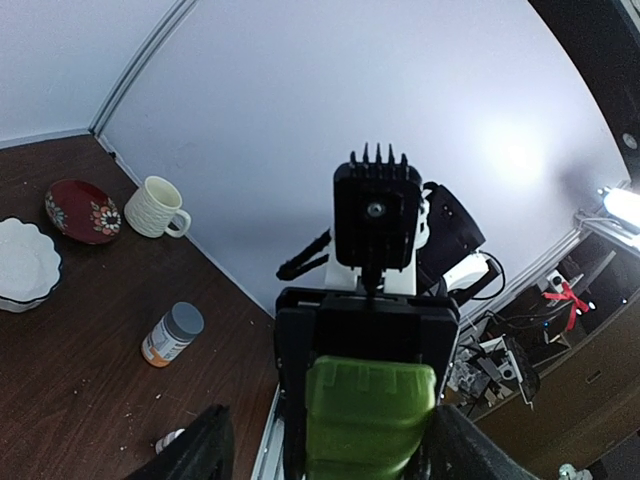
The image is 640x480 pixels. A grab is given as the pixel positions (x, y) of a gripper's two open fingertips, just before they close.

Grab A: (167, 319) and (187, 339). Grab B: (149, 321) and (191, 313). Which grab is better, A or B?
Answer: B

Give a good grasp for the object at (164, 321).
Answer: [[159, 311], [195, 346]]

